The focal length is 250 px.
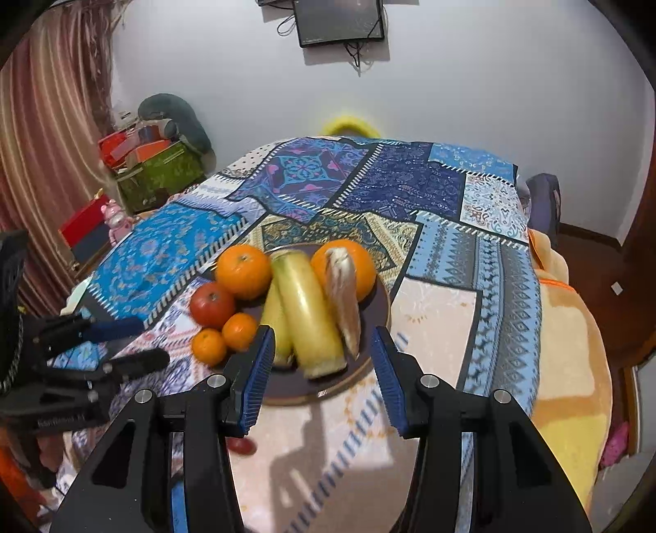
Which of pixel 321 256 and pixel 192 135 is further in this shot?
pixel 192 135

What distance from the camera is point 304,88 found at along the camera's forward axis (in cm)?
103.7

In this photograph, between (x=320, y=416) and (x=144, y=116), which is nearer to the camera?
(x=320, y=416)

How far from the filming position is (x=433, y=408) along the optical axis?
6.2 centimetres

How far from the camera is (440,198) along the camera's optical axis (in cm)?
37.5

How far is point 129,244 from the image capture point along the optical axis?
0.35m

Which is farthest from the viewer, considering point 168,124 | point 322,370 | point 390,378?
point 168,124

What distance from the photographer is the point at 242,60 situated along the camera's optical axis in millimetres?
959

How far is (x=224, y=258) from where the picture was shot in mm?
261

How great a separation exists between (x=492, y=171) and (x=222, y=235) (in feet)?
1.63

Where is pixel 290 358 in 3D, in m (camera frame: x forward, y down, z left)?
(0.202, 0.072, 0.025)

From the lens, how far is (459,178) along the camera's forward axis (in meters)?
0.40

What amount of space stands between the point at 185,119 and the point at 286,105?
627 millimetres

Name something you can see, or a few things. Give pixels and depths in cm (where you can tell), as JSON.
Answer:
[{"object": "red tomato", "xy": [212, 303], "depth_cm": 22.1}, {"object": "dark round plate", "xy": [286, 389], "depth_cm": 19.3}, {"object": "red grape", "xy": [242, 445], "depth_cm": 15.5}, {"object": "orange-yellow blanket", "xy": [574, 349]}, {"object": "patchwork cloth", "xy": [451, 197], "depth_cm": 37.4}, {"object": "peeled citrus wedge", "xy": [344, 303], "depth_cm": 16.8}]

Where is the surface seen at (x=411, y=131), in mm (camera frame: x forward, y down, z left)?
(1061, -697, -452)

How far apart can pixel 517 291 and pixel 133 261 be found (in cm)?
53.8

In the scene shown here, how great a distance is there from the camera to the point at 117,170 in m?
1.11
